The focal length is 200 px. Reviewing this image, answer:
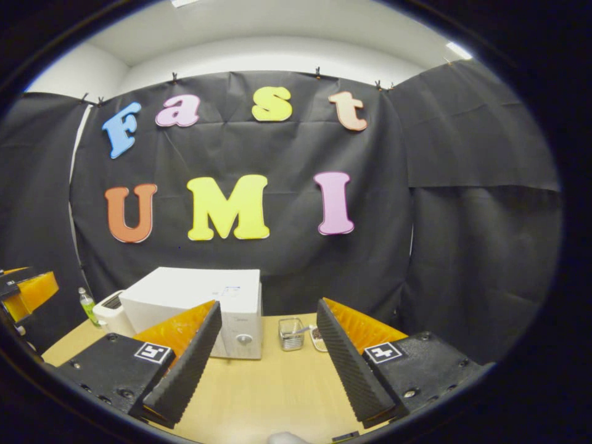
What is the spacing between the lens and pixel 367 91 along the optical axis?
2.753 feet

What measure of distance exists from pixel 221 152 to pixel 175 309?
0.702 m

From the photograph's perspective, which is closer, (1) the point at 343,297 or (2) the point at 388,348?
(2) the point at 388,348

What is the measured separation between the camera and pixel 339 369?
8.0cm

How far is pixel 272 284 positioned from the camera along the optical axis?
2.729ft

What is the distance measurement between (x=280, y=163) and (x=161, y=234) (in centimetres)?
62.5

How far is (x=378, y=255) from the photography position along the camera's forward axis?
89.9 centimetres

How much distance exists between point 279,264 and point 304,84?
1.025 metres

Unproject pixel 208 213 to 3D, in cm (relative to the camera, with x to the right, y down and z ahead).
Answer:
(-36.6, -4.2, 76.6)

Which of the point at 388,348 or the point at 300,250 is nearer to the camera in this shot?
the point at 388,348

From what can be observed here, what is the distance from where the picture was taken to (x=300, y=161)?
0.816 metres

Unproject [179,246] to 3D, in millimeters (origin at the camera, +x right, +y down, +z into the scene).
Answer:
(-494, 119, 732)

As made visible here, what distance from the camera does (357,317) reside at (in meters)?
0.112

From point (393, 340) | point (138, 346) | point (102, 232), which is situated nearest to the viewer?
point (138, 346)

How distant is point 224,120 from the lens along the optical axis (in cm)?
73.3

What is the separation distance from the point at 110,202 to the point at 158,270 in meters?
0.417

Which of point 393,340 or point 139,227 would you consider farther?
point 139,227

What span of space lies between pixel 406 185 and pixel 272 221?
0.704 m

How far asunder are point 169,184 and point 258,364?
0.852m

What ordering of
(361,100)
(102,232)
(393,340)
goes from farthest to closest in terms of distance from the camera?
(361,100) > (102,232) > (393,340)

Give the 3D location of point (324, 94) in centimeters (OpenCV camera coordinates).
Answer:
(18.3, -74.0, 80.7)

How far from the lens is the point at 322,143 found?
0.817m

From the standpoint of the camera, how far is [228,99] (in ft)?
2.360
